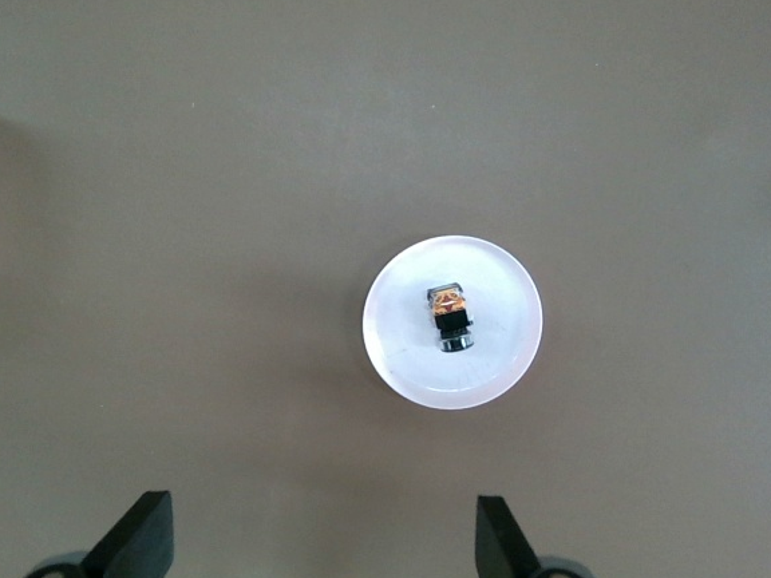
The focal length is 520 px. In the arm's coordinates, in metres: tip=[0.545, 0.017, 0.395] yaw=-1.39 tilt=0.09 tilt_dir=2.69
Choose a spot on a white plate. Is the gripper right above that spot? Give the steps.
White plate: at (435, 377)
Where the gripper would land: (369, 306)
Error right in the picture: about 0.071 m
Error up in the picture: about -0.080 m
Picture right, in the arm's axes = (cos(yaw), sin(yaw)) = (cos(-1.39), sin(-1.39)) = (0.180, -0.984)
Picture up, in the arm's axes = (-sin(yaw), cos(yaw)) = (0.984, 0.180)
Move = error right * picture right + error up * picture up = 0.071 * (0.180, -0.984) + (-0.080) * (0.984, 0.180) = (-0.066, -0.084) m
New position = tip + move = (0.545, 0.017) + (-0.066, -0.084) = (0.479, -0.067) m
Distance to move = sqrt((-0.066)^2 + (-0.084)^2) = 0.107 m
Lined up (within 0.02 m)? 0.107 >= 0.02, so no
